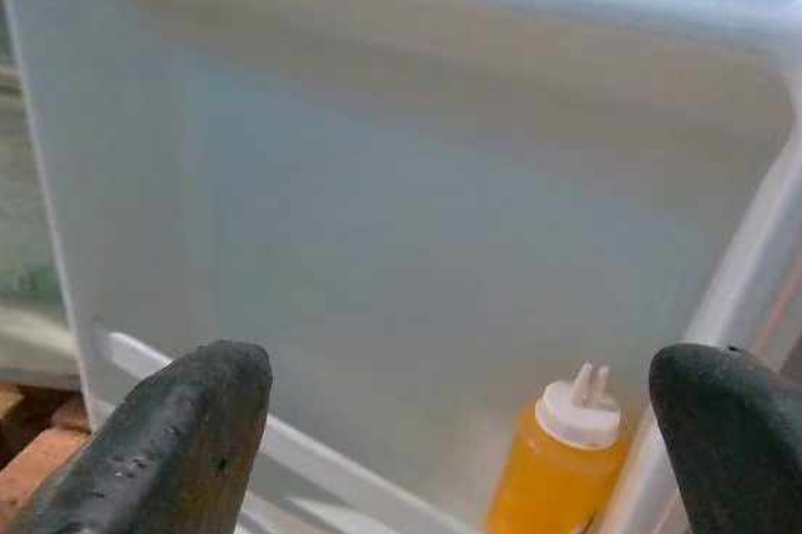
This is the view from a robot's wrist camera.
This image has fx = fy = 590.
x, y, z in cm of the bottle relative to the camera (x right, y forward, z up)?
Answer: [6.7, 25.5, -5.3]
